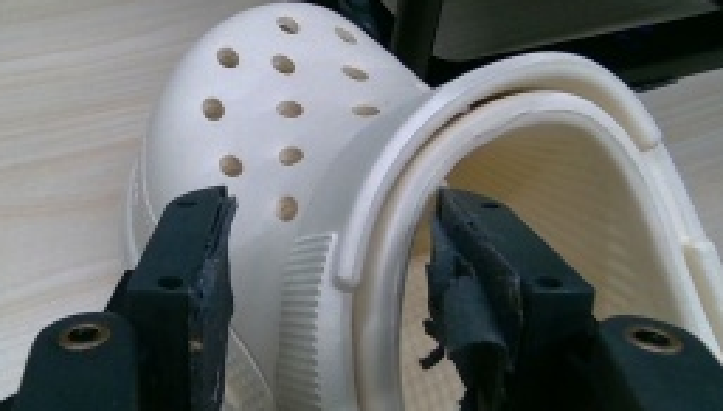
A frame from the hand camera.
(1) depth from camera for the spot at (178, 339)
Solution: about 7.2 cm
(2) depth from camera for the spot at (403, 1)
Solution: about 22.7 cm
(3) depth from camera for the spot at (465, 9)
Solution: about 34.1 cm
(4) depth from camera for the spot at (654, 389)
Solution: about 6.5 cm
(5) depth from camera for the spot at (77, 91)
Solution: about 26.3 cm
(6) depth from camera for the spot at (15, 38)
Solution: about 28.7 cm
